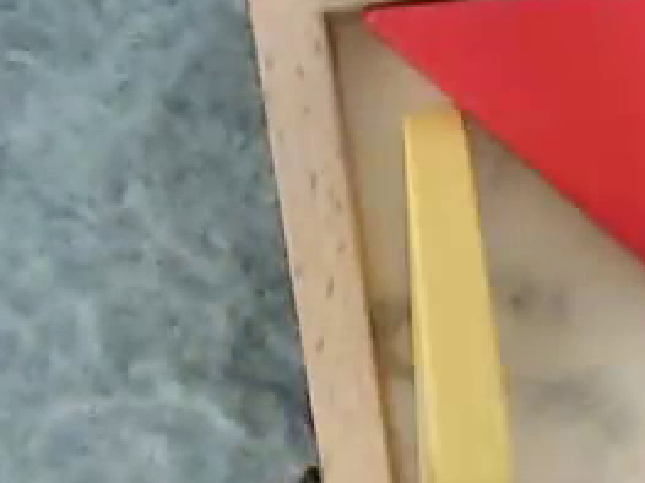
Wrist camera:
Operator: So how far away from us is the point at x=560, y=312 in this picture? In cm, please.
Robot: 15.3 centimeters
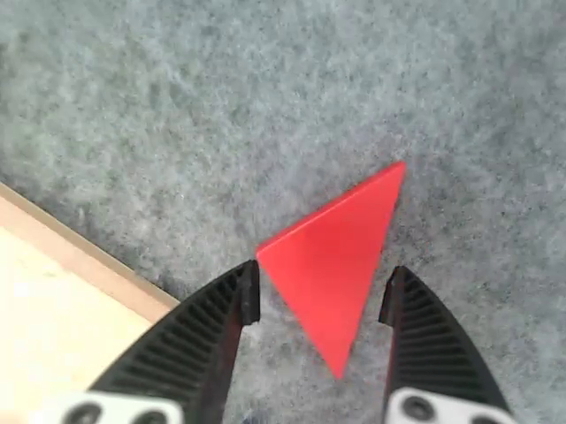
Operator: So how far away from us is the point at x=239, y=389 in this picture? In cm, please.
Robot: 18.5 centimeters
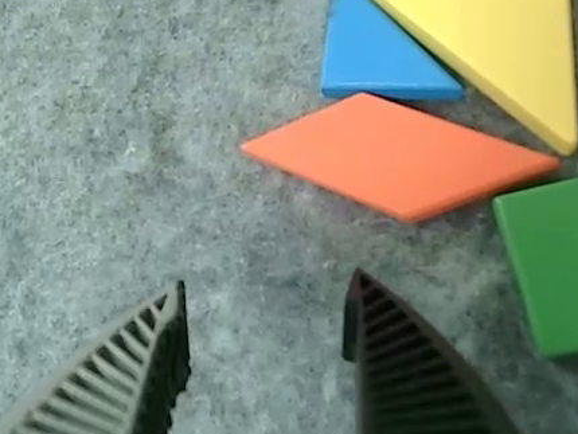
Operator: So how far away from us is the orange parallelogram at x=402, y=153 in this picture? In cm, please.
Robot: 13.6 centimeters
